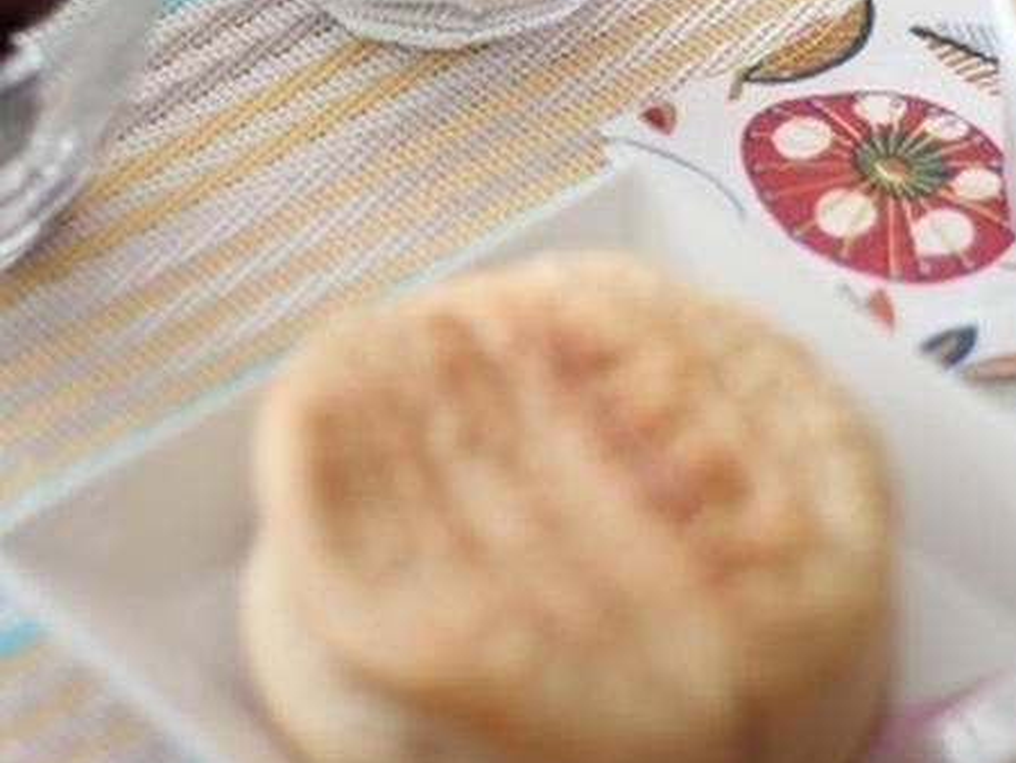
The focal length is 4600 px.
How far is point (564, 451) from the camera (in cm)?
63.6
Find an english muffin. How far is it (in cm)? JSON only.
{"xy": [566, 544], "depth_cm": 62.4}
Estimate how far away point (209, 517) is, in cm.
66.5
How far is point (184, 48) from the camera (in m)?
0.78
